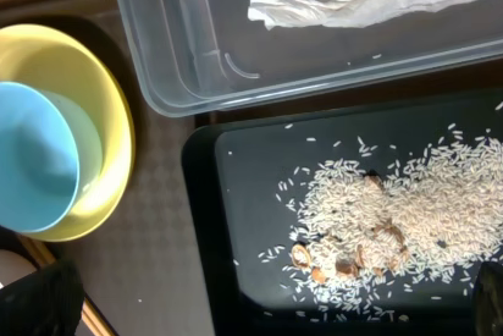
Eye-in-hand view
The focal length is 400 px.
**Question:** Does the light blue bowl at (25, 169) lie on the left-hand or right-hand side of the gripper?
A) right
B) left
**Answer:** B

**Question:** Which way, and how far, should the hand shift sideways to be centered on the yellow plate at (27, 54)?
A) right by 22 cm
B) left by 22 cm
**Answer:** B

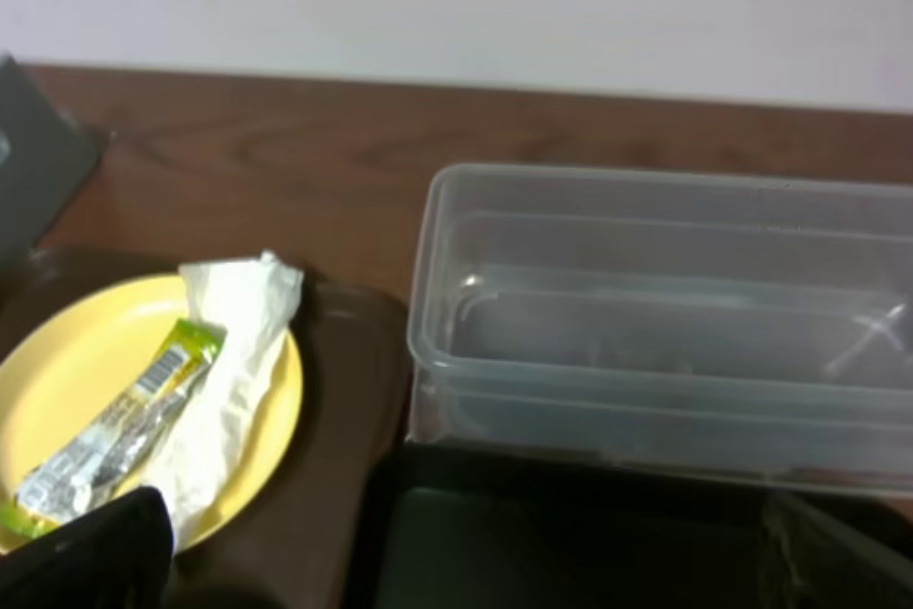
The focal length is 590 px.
**Question:** Does the yellow plate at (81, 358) lie on the left-hand or right-hand side of the gripper?
A) right
B) left
**Answer:** B

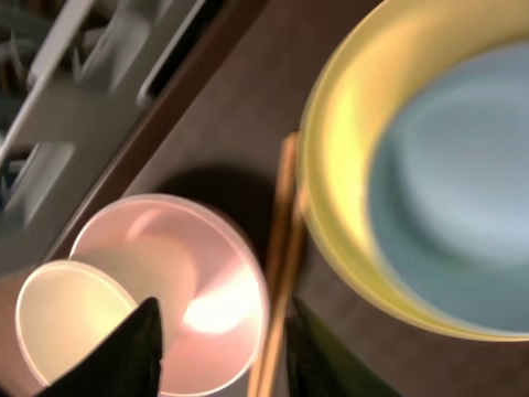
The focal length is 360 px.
**Question:** Does the light blue bowl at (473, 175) lie on the left-hand or right-hand side of the gripper?
A) right
B) left
**Answer:** A

